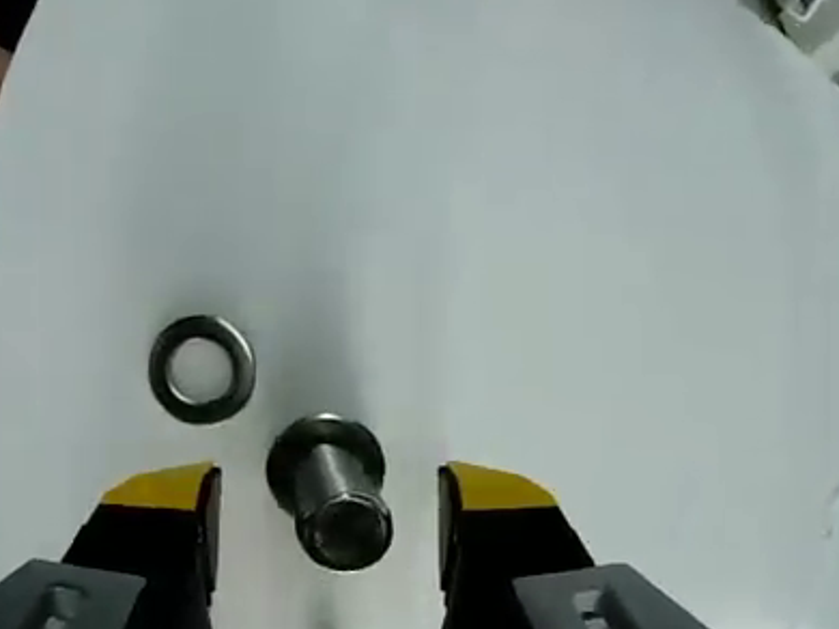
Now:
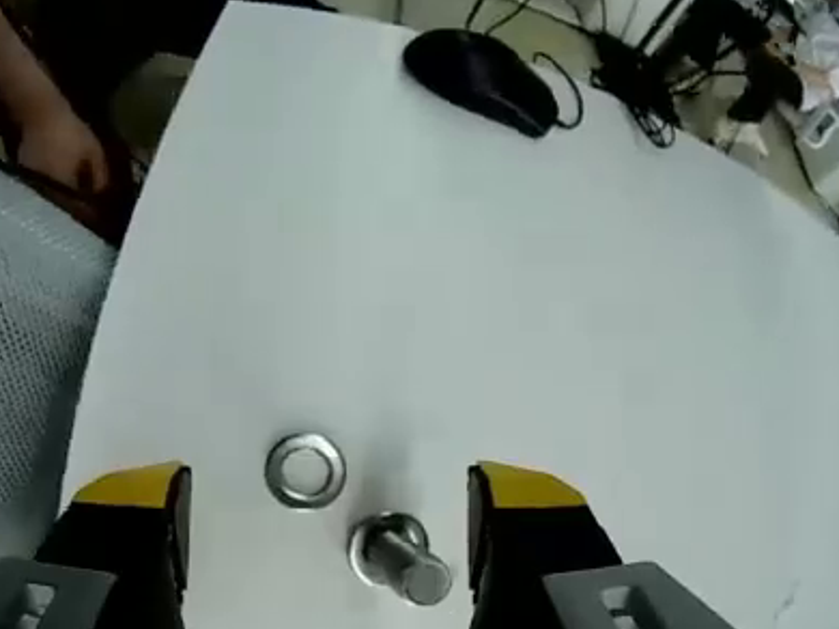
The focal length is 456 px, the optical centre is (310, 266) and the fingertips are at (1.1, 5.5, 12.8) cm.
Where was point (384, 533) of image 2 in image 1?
[313, 453]
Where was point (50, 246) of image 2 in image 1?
out of view
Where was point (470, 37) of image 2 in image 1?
out of view
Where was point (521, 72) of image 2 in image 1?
out of view
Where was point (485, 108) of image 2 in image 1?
out of view
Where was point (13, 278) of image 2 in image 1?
out of view
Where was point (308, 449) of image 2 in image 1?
[201, 338]
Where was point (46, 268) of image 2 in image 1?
out of view
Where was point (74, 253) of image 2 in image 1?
out of view
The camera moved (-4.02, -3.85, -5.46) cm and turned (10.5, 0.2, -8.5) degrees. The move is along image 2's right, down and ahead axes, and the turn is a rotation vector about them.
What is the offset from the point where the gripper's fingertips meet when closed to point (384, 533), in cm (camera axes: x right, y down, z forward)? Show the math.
In image 1: (313, 453)
Lens distortion: too large to triangulate
Estimated depth ≈ 17.3 cm
Right of the camera ≈ 3.2 cm
Down from the camera ≈ 11.7 cm
Offset = (right, down, depth) - fingertips = (3.2, 11.7, 17.3) - (1.1, 5.5, 12.8) = (2.1, 6.2, 4.5) cm
If I closed now, would that point be between the fingertips? no
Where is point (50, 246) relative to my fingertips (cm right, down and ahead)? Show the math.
In image 1: out of view, so can't triangulate
Estimated depth ≈ 19.3 cm
Right of the camera ≈ -12.5 cm
Down from the camera ≈ -0.9 cm
Offset = (right, down, depth) - fingertips = (-12.5, -0.9, 19.3) - (1.1, 5.5, 12.8) = (-13.6, -6.4, 6.5) cm
If I closed now, would that point be between the fingertips? no
